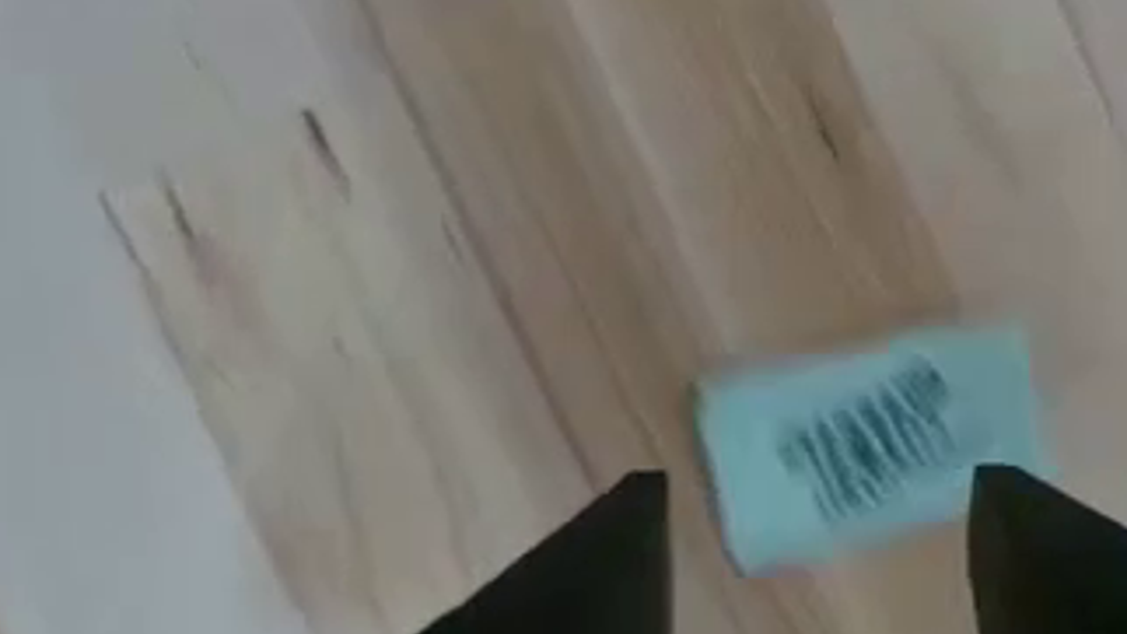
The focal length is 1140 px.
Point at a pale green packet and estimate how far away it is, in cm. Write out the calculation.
Location: (848, 436)
Endpoints: (714, 480), (1038, 405)
Span in pixels = √((1038 − 714)² + (480 − 405)²) = 333 px
Real span ≈ 6.4 cm
Distance from the camera = focal length × real span ÷ span in pixels = 1140 × 6.4 ÷ 333 = 21.9 cm
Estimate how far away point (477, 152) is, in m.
0.20
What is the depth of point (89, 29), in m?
0.19
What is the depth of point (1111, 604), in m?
0.08
